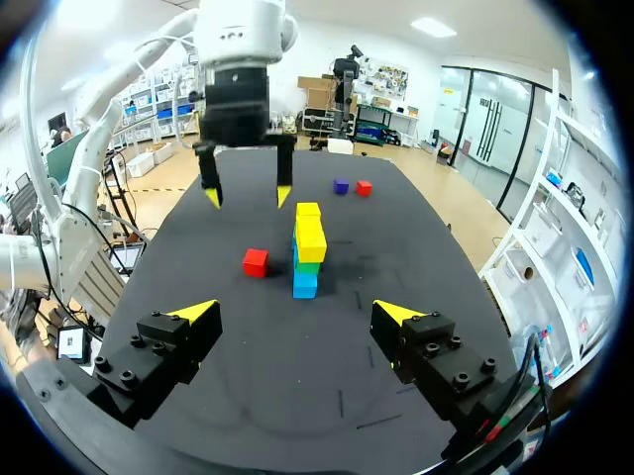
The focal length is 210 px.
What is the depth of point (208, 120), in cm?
17.4
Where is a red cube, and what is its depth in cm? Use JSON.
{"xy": [256, 257], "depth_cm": 29.9}
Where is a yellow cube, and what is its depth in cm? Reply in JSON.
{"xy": [311, 237], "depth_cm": 25.2}
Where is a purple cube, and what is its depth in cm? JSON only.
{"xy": [342, 185], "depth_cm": 50.6}
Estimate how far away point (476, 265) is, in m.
1.422
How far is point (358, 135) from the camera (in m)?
3.827
